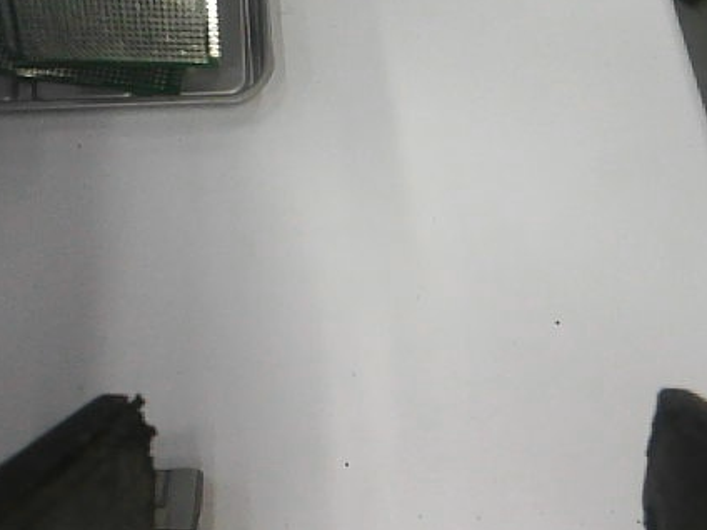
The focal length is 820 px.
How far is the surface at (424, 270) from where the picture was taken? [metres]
The depth is 0.303 metres.
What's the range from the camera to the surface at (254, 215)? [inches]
Its depth is about 12.1 inches.
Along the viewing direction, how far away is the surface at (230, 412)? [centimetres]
The surface at (230, 412) sits about 28.1 centimetres away.
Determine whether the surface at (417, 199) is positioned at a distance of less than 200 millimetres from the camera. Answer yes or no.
No.
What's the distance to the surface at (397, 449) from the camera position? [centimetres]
Its depth is about 27.8 centimetres.
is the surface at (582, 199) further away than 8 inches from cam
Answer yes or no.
Yes.
